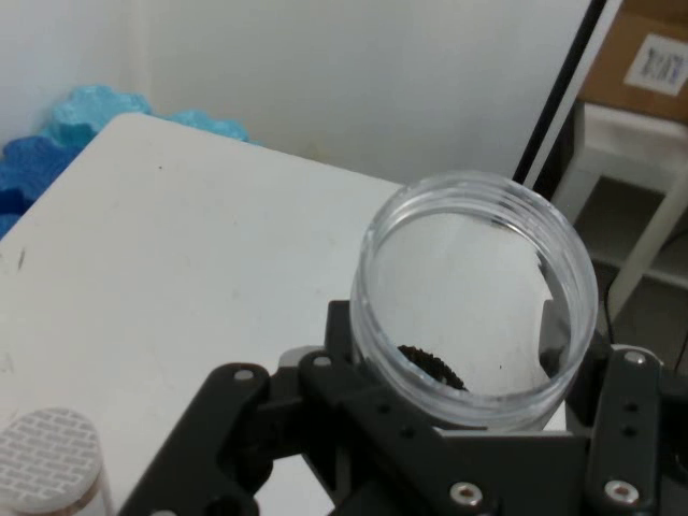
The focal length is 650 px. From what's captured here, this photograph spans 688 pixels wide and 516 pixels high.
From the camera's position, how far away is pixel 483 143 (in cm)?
121.7

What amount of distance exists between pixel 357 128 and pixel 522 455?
1152 mm

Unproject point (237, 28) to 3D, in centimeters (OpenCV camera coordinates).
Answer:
(-18.6, -39.6, 112.9)

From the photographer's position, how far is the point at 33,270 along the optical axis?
2.143 feet

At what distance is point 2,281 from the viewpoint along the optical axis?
63.8cm

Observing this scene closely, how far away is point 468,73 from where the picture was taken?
1130 millimetres

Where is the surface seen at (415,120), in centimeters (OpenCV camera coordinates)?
(13.0, -25.4, 120.5)

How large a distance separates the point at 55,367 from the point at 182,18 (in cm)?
75.7

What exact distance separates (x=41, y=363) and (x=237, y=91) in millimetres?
762

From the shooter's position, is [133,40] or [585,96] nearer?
[133,40]

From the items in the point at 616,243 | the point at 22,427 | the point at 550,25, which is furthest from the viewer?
the point at 616,243

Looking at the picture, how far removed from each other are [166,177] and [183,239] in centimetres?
10.8

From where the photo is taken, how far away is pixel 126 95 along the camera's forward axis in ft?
3.404

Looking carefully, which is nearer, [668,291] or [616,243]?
[616,243]

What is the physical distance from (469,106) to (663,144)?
368mm

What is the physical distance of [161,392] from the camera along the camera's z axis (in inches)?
22.77

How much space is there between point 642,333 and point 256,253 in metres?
1.074

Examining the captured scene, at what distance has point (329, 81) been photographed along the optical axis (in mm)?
1174

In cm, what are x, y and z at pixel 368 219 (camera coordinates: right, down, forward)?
(2.8, -4.6, 78.8)

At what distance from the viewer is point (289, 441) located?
0.144 metres

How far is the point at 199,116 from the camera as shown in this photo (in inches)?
39.10

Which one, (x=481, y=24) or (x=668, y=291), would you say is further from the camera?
(x=668, y=291)

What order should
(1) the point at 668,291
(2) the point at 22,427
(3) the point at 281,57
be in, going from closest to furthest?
(2) the point at 22,427
(3) the point at 281,57
(1) the point at 668,291
